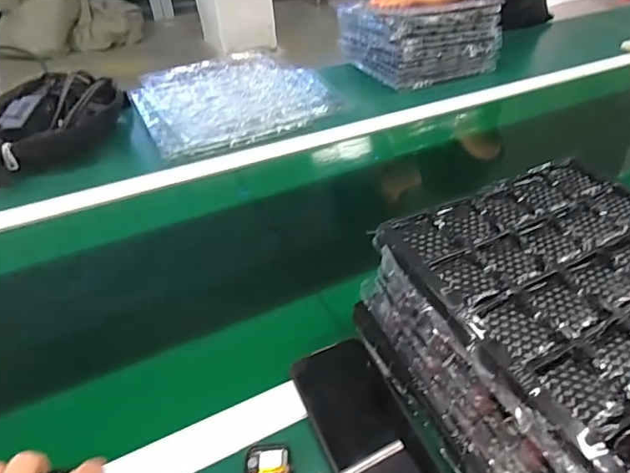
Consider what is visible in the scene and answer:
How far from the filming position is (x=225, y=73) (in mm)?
992

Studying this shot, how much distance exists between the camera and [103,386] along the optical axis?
0.54 metres

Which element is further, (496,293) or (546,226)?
(546,226)

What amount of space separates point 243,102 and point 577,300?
2.228 ft

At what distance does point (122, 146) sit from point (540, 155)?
1.11 m

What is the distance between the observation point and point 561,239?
415 millimetres

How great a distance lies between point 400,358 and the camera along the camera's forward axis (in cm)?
43.1

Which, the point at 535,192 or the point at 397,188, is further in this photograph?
the point at 397,188

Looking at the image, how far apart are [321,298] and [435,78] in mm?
650

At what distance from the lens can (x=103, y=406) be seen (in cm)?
54.0

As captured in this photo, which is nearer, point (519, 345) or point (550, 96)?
point (519, 345)

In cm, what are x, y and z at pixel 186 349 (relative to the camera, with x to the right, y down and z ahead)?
(-14.7, 13.1, 59.2)

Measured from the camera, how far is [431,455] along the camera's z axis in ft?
1.32

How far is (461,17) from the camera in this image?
98.9 centimetres

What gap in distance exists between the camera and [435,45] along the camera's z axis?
38.88 inches

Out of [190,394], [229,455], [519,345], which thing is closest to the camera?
[519,345]

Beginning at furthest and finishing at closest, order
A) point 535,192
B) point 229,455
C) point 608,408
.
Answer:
point 535,192 > point 229,455 > point 608,408

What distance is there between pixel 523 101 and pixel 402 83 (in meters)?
0.57

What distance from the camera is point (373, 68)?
1.07 m

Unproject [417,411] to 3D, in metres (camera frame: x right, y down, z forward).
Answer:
(0.092, 0.154, 0.426)

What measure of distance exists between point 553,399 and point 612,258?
0.535ft

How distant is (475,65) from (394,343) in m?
0.82

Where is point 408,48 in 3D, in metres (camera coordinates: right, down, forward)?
(0.191, -0.380, 0.959)
